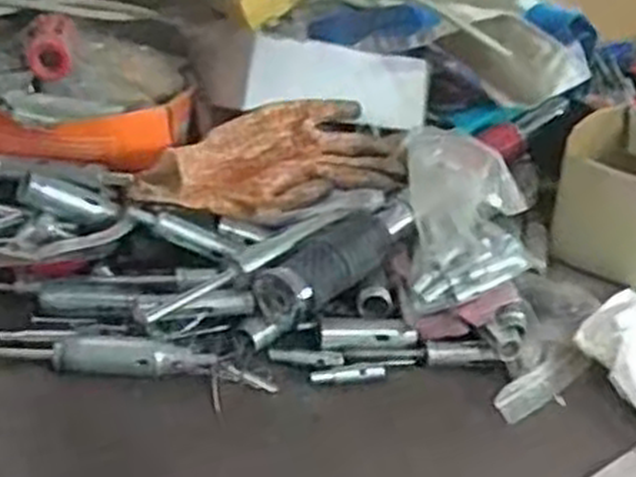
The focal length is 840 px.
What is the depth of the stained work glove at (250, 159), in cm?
63.7
